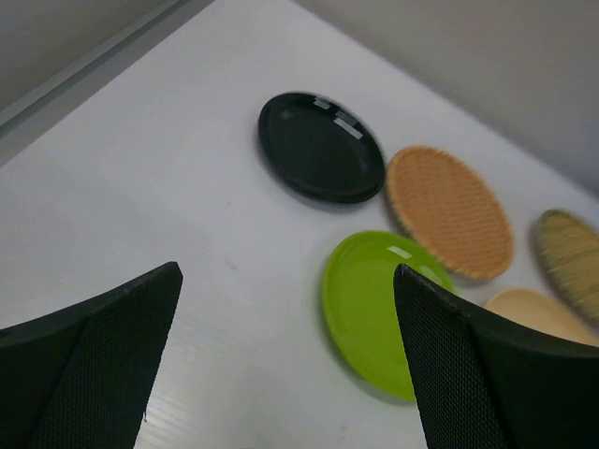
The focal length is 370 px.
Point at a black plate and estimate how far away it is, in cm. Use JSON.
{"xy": [316, 145], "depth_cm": 39.2}
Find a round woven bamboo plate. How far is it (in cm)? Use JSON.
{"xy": [444, 205], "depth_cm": 42.6}
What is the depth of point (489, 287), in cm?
40.0
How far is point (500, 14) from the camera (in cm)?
50.7
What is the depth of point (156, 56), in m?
0.368
